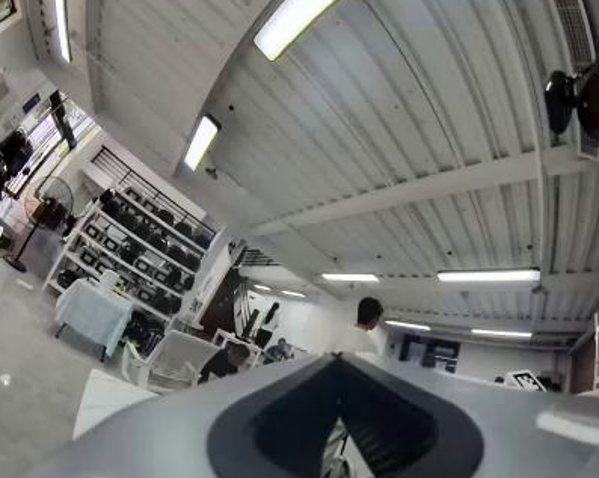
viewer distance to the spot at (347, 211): 2.7 metres
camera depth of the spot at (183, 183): 4.2 metres
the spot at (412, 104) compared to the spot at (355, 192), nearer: The spot at (412, 104)
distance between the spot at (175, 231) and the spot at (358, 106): 3.4 metres
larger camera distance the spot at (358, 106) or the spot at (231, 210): The spot at (231, 210)
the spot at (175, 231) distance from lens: 3.7 metres
